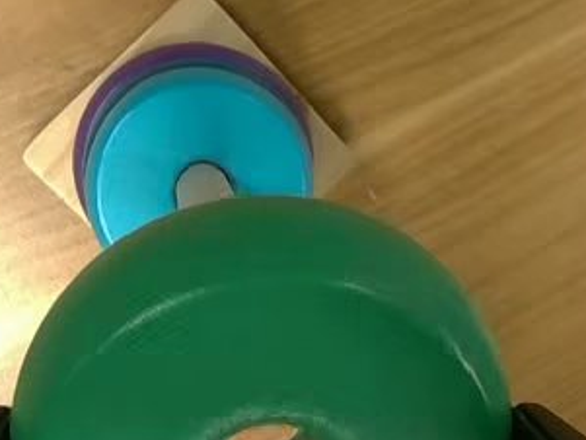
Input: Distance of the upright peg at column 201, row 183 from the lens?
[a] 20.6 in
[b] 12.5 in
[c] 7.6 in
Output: c
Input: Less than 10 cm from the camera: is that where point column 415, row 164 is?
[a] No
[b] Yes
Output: a
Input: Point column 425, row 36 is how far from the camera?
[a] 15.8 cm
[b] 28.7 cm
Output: b
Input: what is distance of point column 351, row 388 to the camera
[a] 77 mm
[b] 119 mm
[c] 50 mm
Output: a
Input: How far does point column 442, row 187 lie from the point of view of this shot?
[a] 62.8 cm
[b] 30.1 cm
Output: b
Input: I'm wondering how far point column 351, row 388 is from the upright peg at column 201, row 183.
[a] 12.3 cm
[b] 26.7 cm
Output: a
